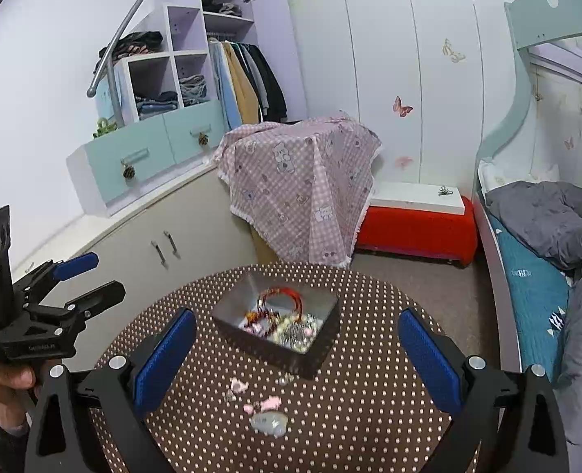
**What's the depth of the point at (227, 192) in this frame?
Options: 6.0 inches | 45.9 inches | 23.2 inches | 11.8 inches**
45.9 inches

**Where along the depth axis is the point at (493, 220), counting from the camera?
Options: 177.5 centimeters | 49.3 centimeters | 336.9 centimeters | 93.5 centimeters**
93.5 centimeters

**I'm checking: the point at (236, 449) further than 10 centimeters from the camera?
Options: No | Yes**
Yes

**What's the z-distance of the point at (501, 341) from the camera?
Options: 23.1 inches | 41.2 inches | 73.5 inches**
23.1 inches

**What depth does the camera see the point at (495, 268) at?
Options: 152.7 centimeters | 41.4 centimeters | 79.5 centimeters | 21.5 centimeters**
79.5 centimeters

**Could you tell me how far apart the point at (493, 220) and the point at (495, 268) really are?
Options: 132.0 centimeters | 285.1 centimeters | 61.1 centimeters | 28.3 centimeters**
28.3 centimeters

